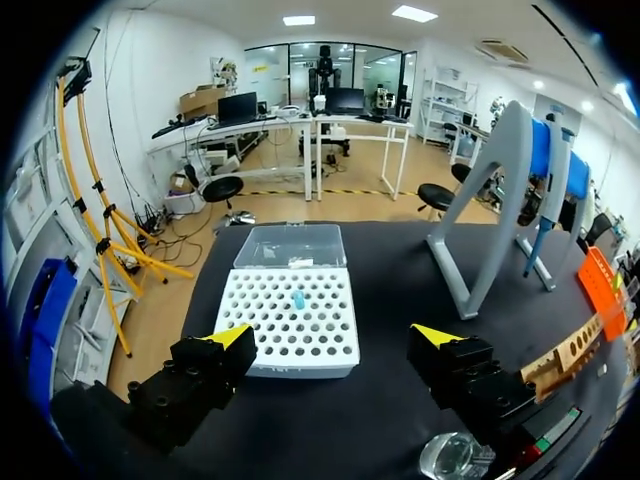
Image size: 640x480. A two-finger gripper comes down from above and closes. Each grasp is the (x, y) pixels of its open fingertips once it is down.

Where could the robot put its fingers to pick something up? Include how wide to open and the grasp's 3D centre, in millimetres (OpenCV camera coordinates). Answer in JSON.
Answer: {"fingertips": [[283, 306], [315, 295]], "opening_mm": 31, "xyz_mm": [-28, 46, 188]}

